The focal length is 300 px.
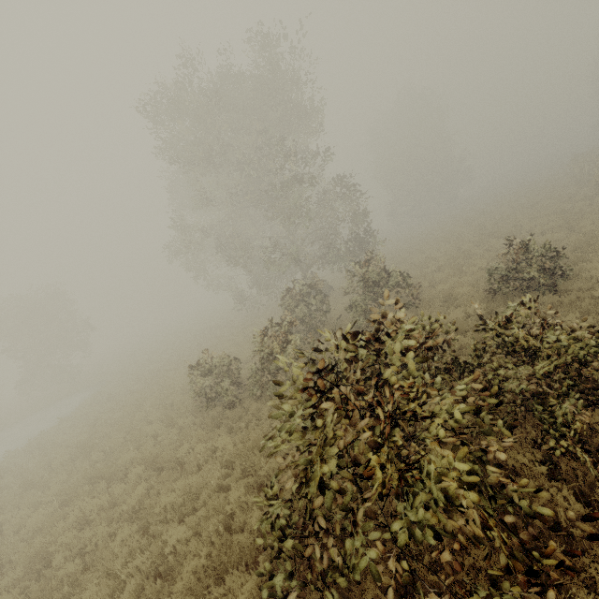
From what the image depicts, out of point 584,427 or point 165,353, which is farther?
point 165,353

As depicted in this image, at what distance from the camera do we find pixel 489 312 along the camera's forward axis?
9.90 meters

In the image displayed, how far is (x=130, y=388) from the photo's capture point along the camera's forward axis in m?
20.6

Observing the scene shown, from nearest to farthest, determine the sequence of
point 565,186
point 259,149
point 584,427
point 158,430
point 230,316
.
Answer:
point 584,427 < point 158,430 < point 259,149 < point 565,186 < point 230,316

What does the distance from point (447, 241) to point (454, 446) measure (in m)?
22.3

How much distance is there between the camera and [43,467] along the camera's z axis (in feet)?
43.1

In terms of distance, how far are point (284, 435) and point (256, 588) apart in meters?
2.67

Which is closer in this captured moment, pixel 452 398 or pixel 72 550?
pixel 452 398

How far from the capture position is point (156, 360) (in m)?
25.8

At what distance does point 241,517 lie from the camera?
19.7 ft

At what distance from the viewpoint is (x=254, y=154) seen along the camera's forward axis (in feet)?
65.0

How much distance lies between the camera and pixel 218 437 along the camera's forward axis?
31.2 feet

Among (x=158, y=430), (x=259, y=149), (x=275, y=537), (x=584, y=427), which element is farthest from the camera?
(x=259, y=149)

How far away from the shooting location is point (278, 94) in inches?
776

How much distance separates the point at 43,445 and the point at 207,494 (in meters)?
14.9

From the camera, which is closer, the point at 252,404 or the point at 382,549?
the point at 382,549

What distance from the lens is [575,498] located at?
4.27 m

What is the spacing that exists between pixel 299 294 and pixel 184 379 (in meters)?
8.10

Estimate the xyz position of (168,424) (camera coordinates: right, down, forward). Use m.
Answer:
(-5.35, 5.09, 12.20)
